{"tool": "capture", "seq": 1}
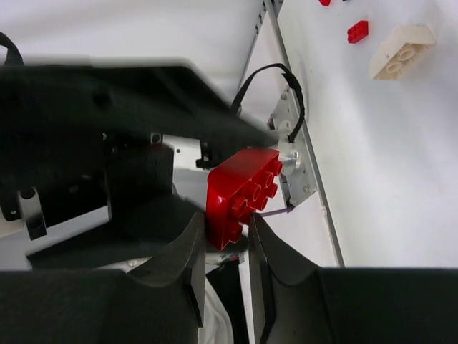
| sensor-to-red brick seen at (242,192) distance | 0.135 metres |
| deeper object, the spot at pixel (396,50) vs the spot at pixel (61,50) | the spot at pixel (61,50) |
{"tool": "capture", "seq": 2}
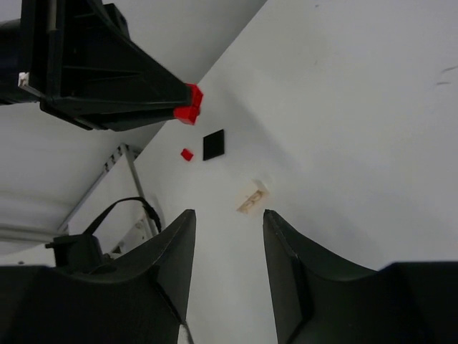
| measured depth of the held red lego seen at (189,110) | 0.186 metres |
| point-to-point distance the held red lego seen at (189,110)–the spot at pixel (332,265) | 0.141 metres |
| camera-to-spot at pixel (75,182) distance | 0.733 metres |
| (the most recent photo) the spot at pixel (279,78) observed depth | 0.458 metres |
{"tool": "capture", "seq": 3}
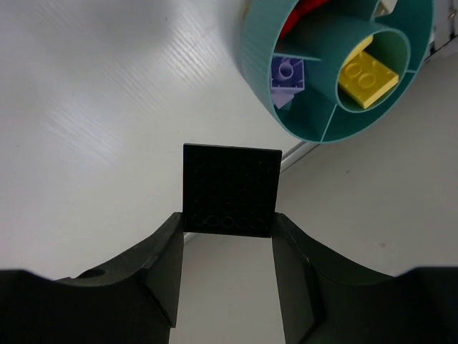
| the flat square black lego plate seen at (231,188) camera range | 0.143 metres |
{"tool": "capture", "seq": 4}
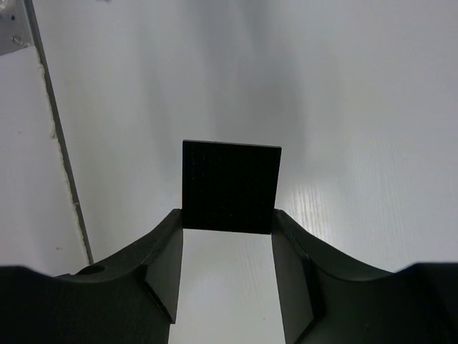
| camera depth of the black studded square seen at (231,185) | 0.143 metres |
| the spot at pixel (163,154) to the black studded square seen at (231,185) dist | 0.253 metres |
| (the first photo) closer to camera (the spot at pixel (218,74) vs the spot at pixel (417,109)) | the spot at pixel (417,109) |
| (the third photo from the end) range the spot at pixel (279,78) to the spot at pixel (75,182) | 0.588 metres |
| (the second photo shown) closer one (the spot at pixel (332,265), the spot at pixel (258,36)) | the spot at pixel (332,265) |
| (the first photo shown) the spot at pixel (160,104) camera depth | 0.125 metres |
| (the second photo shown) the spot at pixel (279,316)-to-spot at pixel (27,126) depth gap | 0.480 metres |
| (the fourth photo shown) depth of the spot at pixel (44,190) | 0.410 metres |
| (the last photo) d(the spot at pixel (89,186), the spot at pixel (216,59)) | 0.251 metres |
